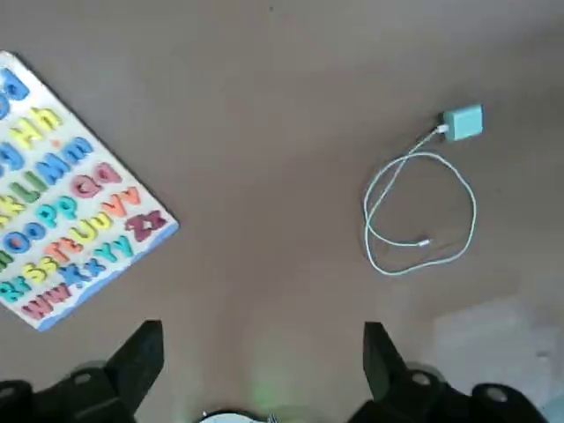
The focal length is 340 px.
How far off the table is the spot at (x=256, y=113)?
around 0.0 centimetres
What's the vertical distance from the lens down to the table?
around 49.0 centimetres
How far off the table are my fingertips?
around 36.3 centimetres
